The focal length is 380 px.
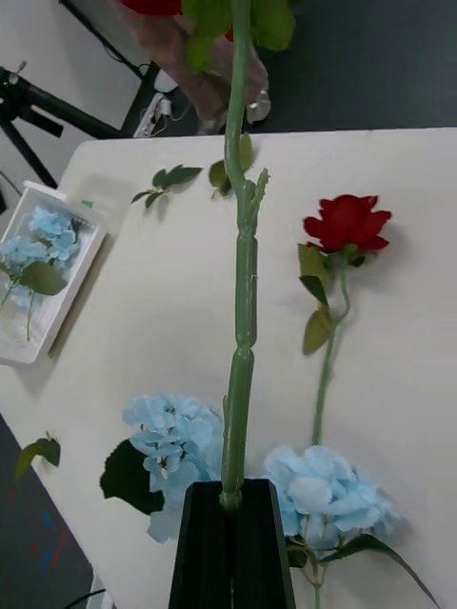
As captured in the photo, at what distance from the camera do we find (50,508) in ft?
6.403

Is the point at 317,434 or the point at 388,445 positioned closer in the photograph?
the point at 388,445

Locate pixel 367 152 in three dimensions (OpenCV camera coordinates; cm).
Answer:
(18.4, -19.6, 47.5)

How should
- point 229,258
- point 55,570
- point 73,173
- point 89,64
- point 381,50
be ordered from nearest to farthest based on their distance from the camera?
point 229,258
point 73,173
point 381,50
point 55,570
point 89,64

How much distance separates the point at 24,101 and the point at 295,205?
3.329 feet

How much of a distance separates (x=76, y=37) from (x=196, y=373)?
8.378 ft

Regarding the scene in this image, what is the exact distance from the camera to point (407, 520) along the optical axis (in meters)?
0.338

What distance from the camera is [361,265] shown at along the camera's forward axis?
17.20 inches

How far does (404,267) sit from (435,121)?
3.761 feet

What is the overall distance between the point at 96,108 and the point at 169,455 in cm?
265.3

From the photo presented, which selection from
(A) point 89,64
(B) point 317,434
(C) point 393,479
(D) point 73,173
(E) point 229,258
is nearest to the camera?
(C) point 393,479

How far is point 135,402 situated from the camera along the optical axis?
44.8 cm

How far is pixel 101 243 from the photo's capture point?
0.826 metres

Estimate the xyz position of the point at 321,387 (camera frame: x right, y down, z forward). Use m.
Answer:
(0.110, 0.093, 0.422)

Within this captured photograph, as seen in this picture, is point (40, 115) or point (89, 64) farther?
point (89, 64)

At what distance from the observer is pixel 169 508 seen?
38.0cm

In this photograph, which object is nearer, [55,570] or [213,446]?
[213,446]

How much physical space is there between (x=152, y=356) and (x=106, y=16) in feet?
8.442

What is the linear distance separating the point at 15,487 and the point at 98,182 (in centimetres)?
211.9

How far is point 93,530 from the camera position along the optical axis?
583 millimetres

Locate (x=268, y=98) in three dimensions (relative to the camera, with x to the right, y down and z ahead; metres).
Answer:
(0.209, -0.982, 1.758)

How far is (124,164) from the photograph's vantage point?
87.1cm

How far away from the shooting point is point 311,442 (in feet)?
1.357
